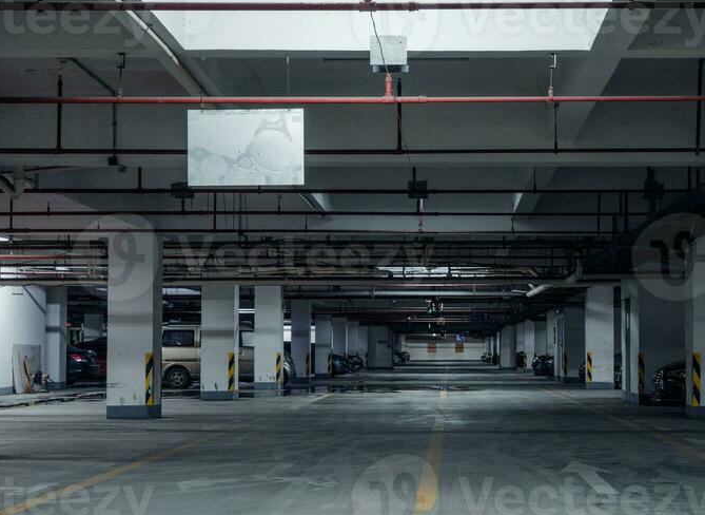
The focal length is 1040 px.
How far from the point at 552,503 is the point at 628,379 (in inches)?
691

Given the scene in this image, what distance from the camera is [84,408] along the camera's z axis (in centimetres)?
2319

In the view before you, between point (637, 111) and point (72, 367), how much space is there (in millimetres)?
29346

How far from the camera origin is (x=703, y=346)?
18.6 m

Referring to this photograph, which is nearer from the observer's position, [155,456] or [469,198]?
[155,456]

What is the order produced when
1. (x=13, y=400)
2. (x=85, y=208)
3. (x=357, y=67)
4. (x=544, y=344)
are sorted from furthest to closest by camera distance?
(x=544, y=344) > (x=13, y=400) > (x=85, y=208) > (x=357, y=67)

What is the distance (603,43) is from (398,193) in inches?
293

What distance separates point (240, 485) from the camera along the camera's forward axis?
981 cm

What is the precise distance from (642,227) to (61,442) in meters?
9.28

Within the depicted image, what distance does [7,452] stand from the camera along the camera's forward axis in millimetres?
13469

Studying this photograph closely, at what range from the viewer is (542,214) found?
18567 mm

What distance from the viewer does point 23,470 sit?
11440mm

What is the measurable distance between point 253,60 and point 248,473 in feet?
14.4

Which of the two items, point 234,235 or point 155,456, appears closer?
point 155,456

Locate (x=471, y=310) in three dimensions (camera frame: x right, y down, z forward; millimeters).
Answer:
(5872, 2626, 51099)

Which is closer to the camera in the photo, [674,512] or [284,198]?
[674,512]

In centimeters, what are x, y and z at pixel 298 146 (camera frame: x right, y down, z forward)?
(-51, -105, 1000)

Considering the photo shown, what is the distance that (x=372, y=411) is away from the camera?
2109 centimetres

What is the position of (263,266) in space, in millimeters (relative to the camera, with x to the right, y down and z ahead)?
(-2195, 232, 26184)

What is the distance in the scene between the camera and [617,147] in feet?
40.5

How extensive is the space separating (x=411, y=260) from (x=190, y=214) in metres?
7.62

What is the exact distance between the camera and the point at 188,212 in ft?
56.6

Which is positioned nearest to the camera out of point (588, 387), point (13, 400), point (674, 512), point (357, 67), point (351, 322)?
point (674, 512)
